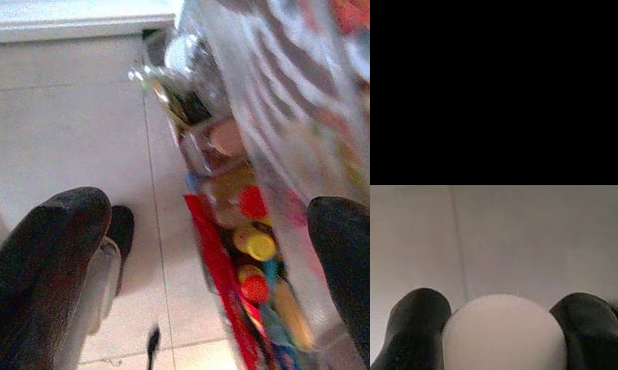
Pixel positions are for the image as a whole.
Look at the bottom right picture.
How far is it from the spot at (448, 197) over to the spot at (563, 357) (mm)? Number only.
591
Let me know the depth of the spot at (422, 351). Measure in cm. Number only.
7.1
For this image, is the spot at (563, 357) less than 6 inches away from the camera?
Yes.
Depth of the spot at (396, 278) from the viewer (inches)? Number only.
25.8
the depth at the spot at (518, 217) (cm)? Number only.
63.4
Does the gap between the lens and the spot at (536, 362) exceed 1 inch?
Yes.
